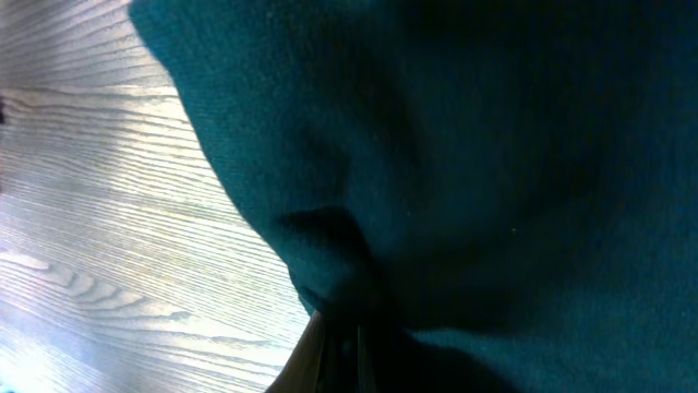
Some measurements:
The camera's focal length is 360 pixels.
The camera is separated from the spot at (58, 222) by 0.306 m.
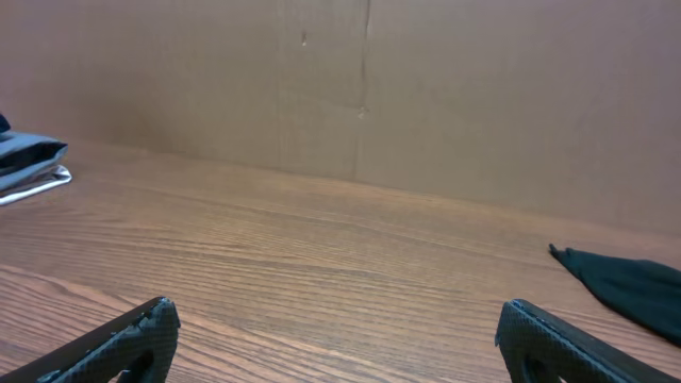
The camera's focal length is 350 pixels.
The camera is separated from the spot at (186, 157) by 0.700 m.
